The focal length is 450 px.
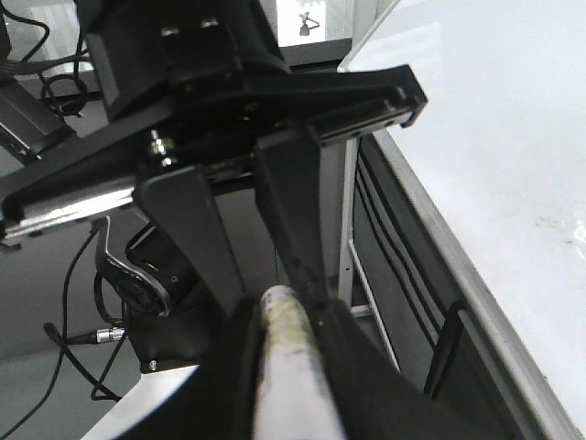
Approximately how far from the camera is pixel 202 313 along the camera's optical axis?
16.39 inches

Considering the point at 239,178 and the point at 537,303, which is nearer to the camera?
the point at 239,178

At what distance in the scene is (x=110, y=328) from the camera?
18.75 inches

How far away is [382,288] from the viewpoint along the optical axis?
81.8 centimetres

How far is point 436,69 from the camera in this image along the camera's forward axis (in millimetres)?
565

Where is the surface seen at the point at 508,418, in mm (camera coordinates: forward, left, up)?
(404, -189, -185)

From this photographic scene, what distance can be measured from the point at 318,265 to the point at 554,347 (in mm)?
281

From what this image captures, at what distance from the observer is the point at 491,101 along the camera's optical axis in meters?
0.47

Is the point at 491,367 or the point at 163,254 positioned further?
the point at 491,367

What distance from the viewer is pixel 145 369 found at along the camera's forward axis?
0.46 m

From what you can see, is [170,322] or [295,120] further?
[170,322]

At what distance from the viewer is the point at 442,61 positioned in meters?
0.56

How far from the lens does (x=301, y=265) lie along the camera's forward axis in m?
0.13

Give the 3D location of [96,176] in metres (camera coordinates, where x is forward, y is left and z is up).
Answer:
(0.142, 0.063, 0.011)

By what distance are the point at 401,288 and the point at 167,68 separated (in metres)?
0.62

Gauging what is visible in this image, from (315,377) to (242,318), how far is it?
3.1 centimetres

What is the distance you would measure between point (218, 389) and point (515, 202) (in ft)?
1.27

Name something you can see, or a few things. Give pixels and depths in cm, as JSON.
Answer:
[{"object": "board", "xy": [494, 137], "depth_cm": 44.6}, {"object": "similar pale taped marker", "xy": [285, 368], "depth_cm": 7.6}]
